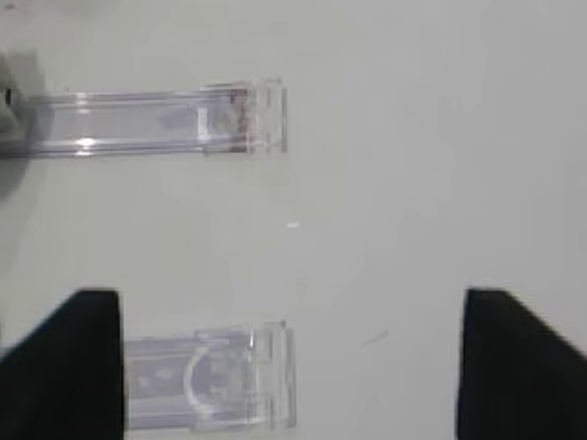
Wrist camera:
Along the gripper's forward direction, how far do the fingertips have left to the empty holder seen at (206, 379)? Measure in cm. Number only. 16.2
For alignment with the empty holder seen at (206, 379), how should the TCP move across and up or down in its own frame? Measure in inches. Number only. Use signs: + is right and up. (-1.1, -4.3)
